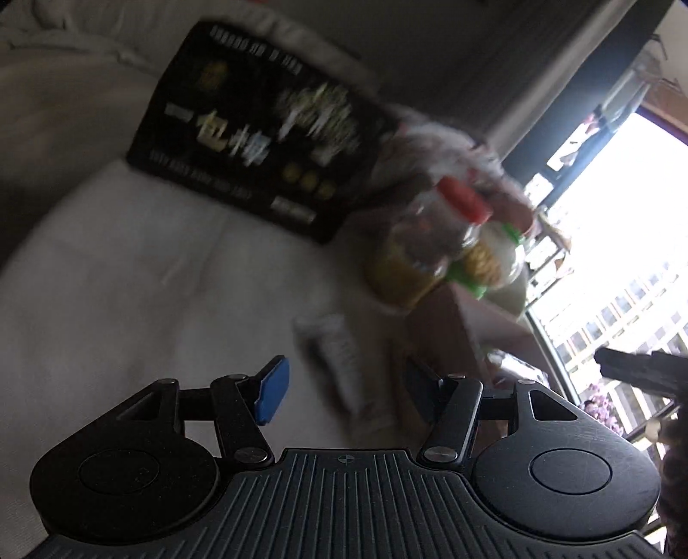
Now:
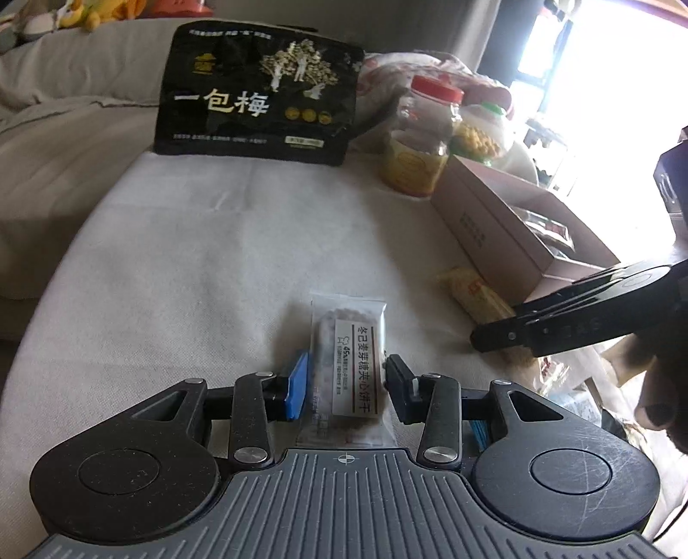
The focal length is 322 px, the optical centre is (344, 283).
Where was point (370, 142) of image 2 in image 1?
[367, 224]
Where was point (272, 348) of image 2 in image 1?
hidden
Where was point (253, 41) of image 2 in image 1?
[277, 70]
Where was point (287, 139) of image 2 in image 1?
[276, 200]
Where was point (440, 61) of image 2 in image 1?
[473, 145]
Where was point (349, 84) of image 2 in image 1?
[369, 156]
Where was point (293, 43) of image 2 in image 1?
[324, 85]
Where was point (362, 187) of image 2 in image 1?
[339, 285]
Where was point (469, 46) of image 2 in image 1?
[506, 133]
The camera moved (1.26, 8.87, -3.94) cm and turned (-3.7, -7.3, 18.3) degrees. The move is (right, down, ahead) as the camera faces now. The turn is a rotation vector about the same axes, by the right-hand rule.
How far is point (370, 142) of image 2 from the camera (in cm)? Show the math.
In image 1: (367, 224)
Lens distortion: too large to triangulate
Estimated depth ≈ 43.5 cm
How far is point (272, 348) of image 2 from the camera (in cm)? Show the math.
In image 1: hidden, so can't triangulate
Estimated depth ≈ 17.3 cm
